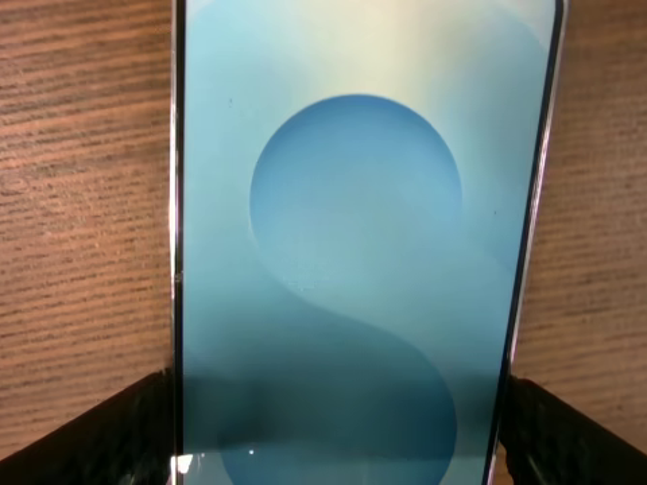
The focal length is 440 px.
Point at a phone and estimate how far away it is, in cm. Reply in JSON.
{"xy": [361, 107], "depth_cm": 7.9}
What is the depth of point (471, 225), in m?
0.084
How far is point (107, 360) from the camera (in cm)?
9.6
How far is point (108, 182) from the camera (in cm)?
8.9
